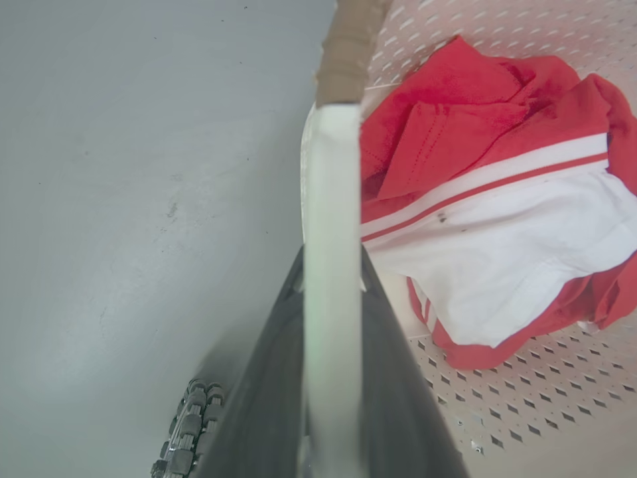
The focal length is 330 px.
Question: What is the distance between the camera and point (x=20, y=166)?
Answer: Point (x=20, y=166) is at a depth of 0.402 metres.

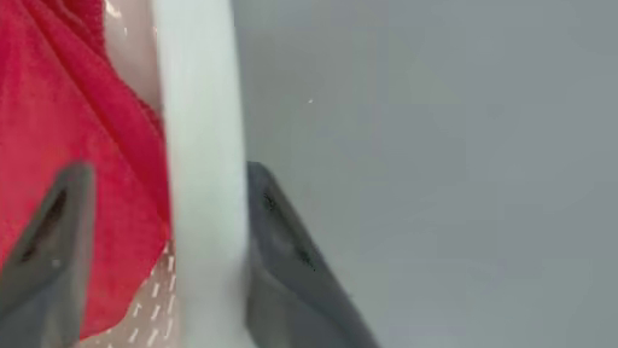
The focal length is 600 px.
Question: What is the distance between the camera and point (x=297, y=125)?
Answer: Point (x=297, y=125) is at a depth of 0.258 metres.

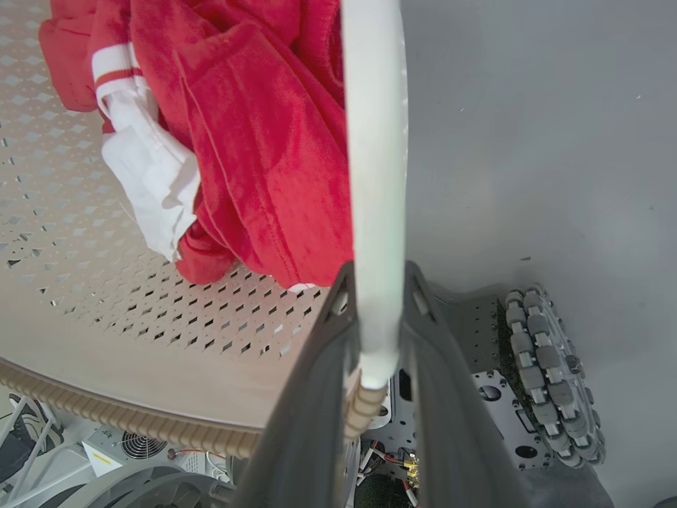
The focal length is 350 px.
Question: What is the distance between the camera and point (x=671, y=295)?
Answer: Point (x=671, y=295) is at a depth of 0.364 metres.

